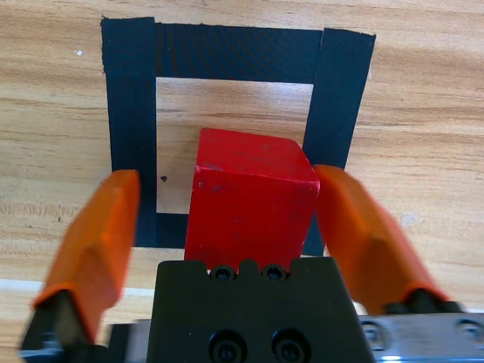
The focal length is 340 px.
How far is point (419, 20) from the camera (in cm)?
12.4
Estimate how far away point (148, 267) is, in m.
0.17
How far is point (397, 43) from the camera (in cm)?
12.8
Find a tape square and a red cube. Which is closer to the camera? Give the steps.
Tape square: at (235, 52), depth ≈ 13.1 cm
Red cube: at (252, 194), depth ≈ 10.6 cm
Compare the depths: 10.6 < 13.1
Closer: red cube
